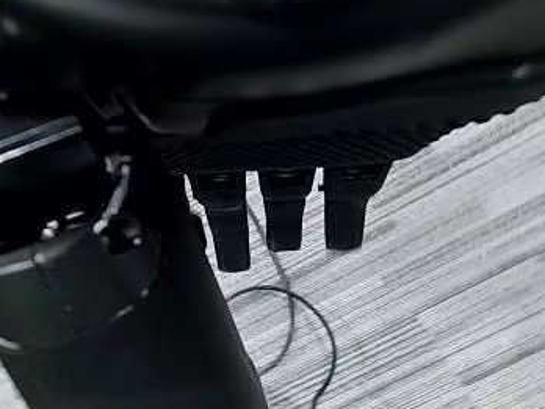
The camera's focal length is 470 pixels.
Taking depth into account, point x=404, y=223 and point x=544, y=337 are 22.8cm apart.
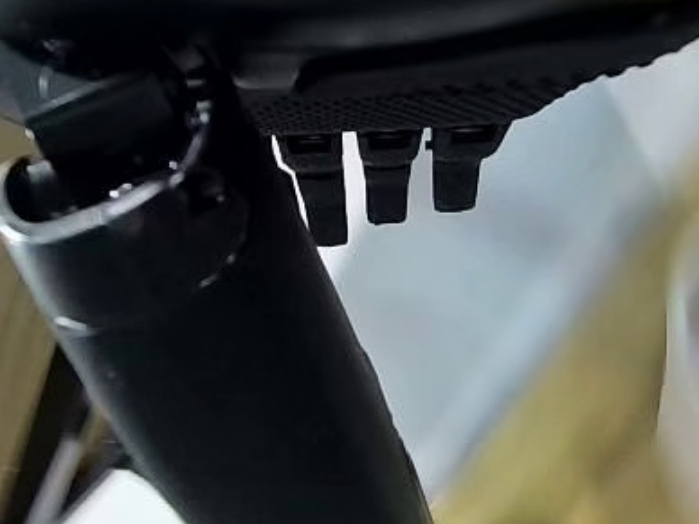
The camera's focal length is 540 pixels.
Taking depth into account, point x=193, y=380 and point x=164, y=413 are 0.7cm apart.
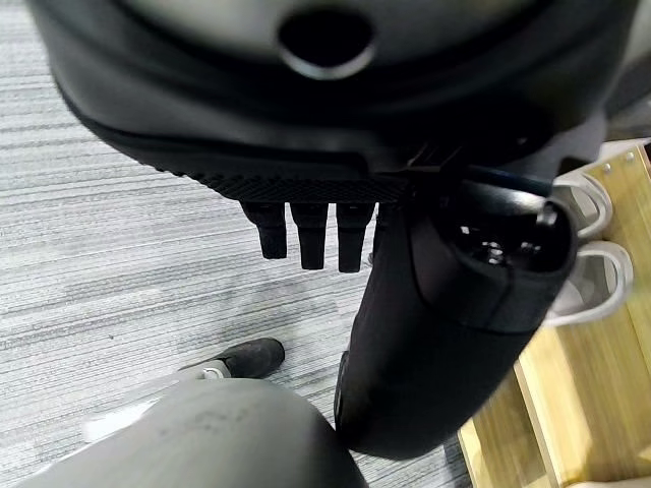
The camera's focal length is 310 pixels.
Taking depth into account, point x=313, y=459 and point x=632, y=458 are 51.8cm apart.
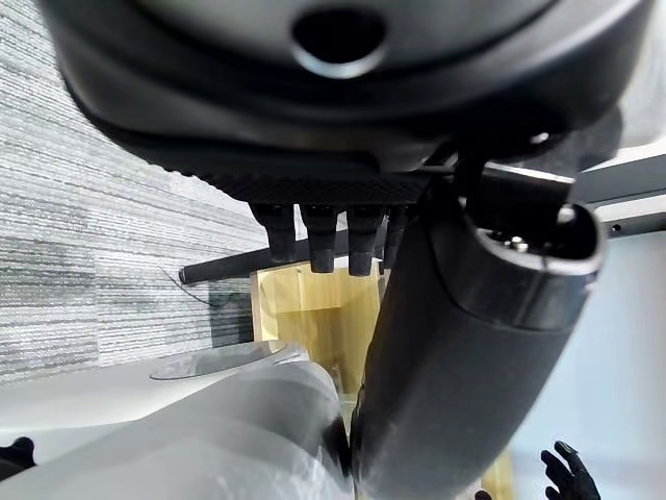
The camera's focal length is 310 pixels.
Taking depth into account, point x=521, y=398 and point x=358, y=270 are 13.0cm apart.
